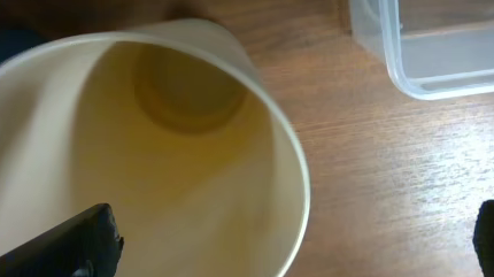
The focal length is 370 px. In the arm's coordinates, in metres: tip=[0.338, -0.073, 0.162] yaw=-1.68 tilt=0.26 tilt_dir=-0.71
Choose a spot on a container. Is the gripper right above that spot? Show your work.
Container: pixel (464, 21)
Spot straight below the gripper: (262, 78)
Error right in the image ≈ 0.149 m
Error up in the image ≈ 0.041 m
Image right, in the arm's axes = (cos(yaw), sin(yaw)) = (cos(-1.68), sin(-1.68)) = (-0.109, -0.994)
Image up, in the arm's axes = (-sin(yaw), cos(yaw)) = (0.994, -0.109)
Move = error right · image right + error up · image up = 0.149 · (-0.109, -0.994) + 0.041 · (0.994, -0.109) = (0.025, -0.153) m
Goal = tip + move = (0.338, -0.073) + (0.025, -0.153) = (0.363, -0.226) m
Distance to move = √(0.025² + (-0.153)²) = 0.155 m
Lined up (within 0.02 m)? 0.155 ≥ 0.02, so no
